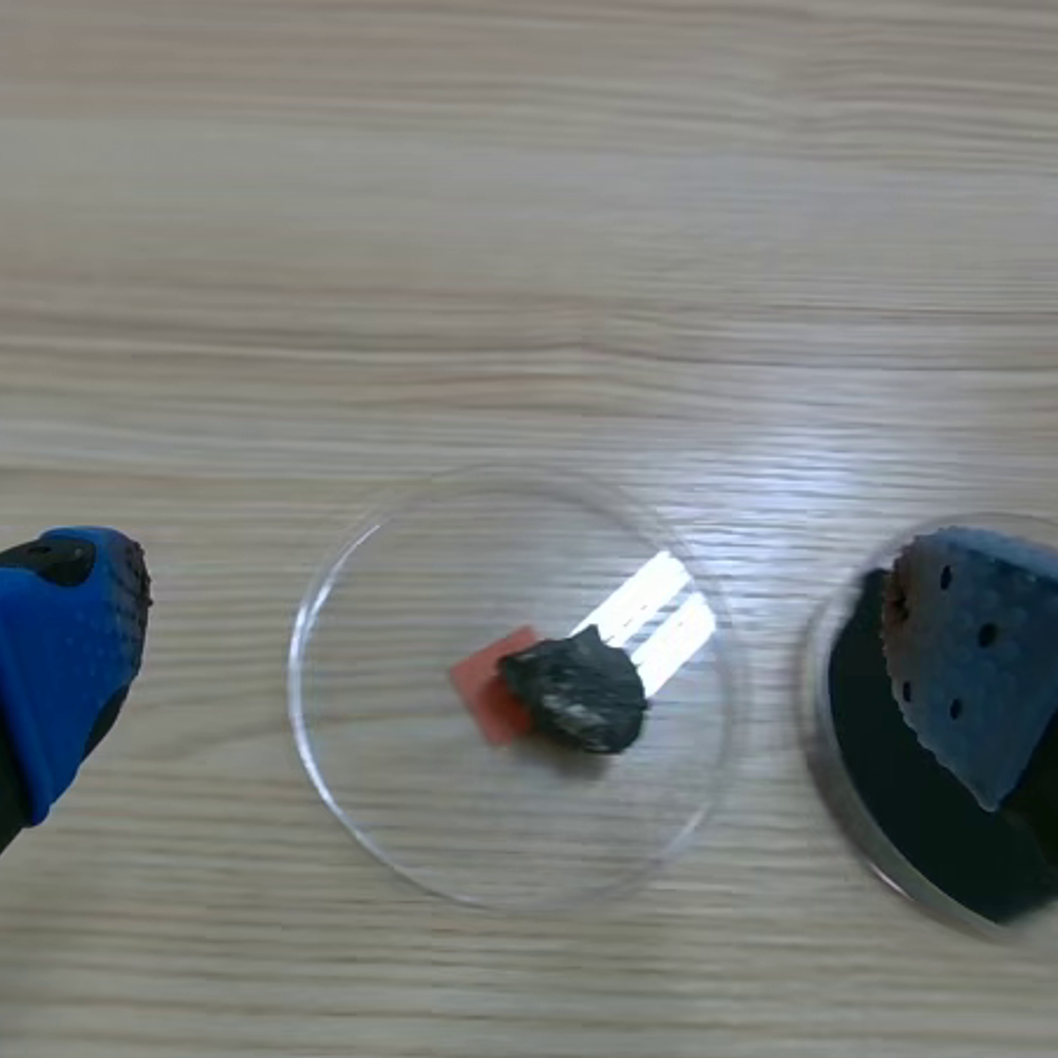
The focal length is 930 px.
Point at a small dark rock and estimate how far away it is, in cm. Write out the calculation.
Pixel: (580, 690)
Edges: (552, 641), (609, 754)
Span in pixels = sqrt((609 - 552)^2 + (754 - 641)^2) = 127 px
Actual span: about 2.5 cm
Distance = focal length * actual span / span in pixels = 930 * 2.5 / 127 = 18.3 cm
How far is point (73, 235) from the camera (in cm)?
23.8
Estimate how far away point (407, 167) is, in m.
0.253
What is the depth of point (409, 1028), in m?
0.169
